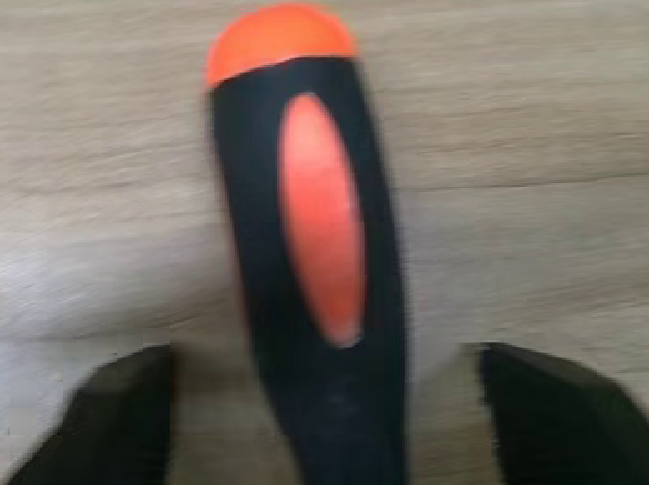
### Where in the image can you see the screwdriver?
(321, 352)

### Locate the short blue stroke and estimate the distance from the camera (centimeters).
Not in the image

